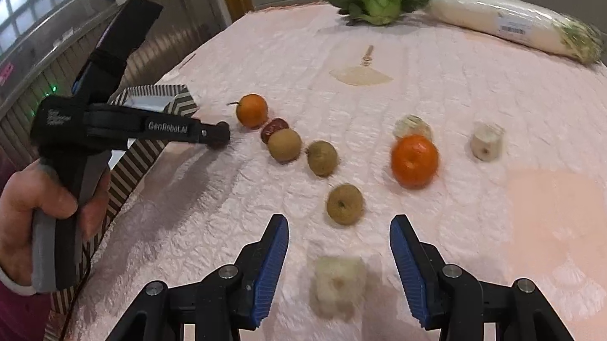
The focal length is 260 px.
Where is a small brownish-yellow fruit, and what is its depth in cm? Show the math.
Position in the image: (284, 144)
Endpoints: (270, 153), (300, 138)
Size in the image = sqrt((300 - 270)**2 + (153 - 138)**2) = 34 px
Actual size ~ 2.7 cm
Distance from the camera = focal length * actual size / size in the image = 260 * 2.7 / 34 = 20.6 cm
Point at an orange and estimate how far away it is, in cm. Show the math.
Position in the image: (413, 154)
Endpoints: (415, 134), (415, 188)
Size in the image = 188 - 134 = 54 px
Actual size ~ 3.6 cm
Distance from the camera = focal length * actual size / size in the image = 260 * 3.6 / 54 = 17.3 cm
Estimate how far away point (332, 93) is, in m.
0.271
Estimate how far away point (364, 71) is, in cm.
29.3
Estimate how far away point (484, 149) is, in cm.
17.3
